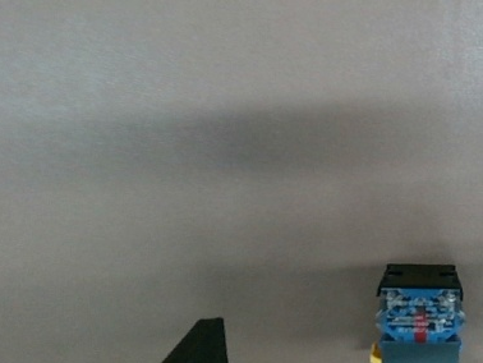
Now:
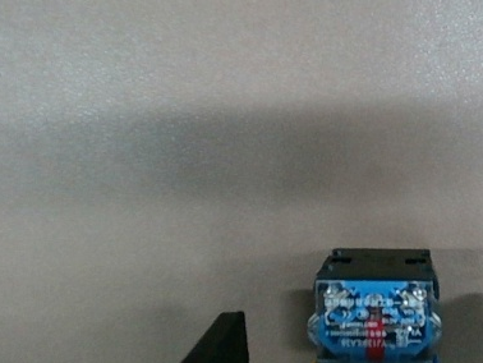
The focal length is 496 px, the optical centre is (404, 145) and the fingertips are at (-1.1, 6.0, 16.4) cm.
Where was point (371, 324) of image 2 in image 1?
[418, 317]
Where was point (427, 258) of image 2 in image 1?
[454, 272]
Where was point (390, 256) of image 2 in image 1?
[428, 270]
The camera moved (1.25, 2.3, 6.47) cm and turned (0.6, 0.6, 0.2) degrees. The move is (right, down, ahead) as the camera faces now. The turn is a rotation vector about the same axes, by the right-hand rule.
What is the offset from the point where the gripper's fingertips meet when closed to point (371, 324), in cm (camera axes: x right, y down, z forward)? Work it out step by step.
Same point in image 1: (418, 317)
Lens distortion: small
Corrected for the turn = (418, 317) rotated by (-0.6, -0.6, -0.2) degrees = (413, 323)
Disparity in x = 413 − 371 = 42 px
Pixels from centre = 413 − 404 = 9 px
Depth = (focal length × move right − pixels from centre × move ahead) / disparity = (496 × 1.25 − 9 × 6.47) / 42 = (620 − 58.23) / 42 = 561.77 / 42 = 13.4 cm
Right of the camera = (x − centre x) × depth / focal length = (371 − 404) × 13.4 / 496 = -0.9 cm
Down from the camera = (y − centre y) × depth / focal length = (324 − 145) × 13.4 / 496 = 4.8 cm
Offset = (right, down, depth) − fingertips = (-0.9, 4.8, 13.4) − (-1.1, 6.0, 16.4) = (0.2, -1.2, -3.0) cm
Between the fingers? maybe
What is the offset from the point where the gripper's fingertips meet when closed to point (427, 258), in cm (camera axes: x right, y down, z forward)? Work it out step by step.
Same point in image 1: (454, 272)
Lens distortion: small
Corrected for the turn = (454, 272) rotated by (-0.6, -0.6, -0.2) degrees = (449, 277)
Disparity in x = 449 − 427 = 22 px
Pixels from centre = 449 − 404 = 45 px
Depth = (focal length × move right − pixels from centre × move ahead) / disparity = (496 × 1.25 − 45 × 6.47) / 22 = (620 − 291.15) / 22 = 328.85 / 22 = 14.9 cm
Right of the camera = (x − centre x) × depth / focal length = (427 − 404) × 14.9 / 496 = 0.7 cm
Down from the camera = (y − centre y) × depth / focal length = (258 − 145) × 14.9 / 496 = 3.4 cm
Offset = (right, down, depth) − fingertips = (0.7, 3.4, 14.9) − (-1.1, 6.0, 16.4) = (1.8, -2.6, -1.5) cm
Between the fingers? no
